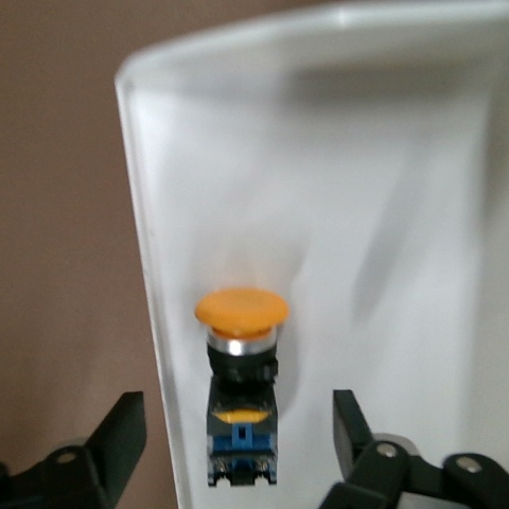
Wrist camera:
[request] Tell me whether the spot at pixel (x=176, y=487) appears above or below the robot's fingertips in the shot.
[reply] below
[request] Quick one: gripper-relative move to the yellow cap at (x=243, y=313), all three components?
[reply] 1 millimeter to the right, 34 millimeters up, 17 millimeters forward
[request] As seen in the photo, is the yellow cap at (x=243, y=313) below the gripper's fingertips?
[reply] no
